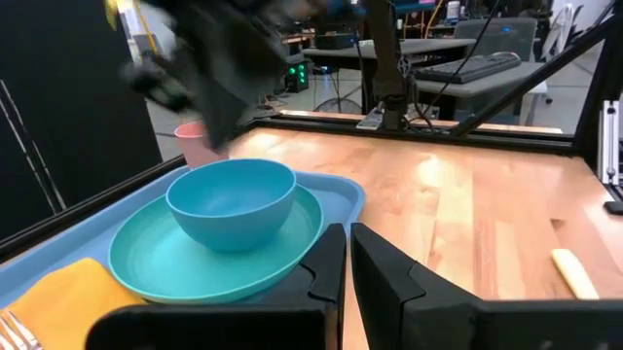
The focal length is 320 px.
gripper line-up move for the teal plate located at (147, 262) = left by 20.4 centimetres and down by 16.1 centimetres
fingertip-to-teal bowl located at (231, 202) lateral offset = left by 12.5 centimetres
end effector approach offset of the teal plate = 21.1 centimetres
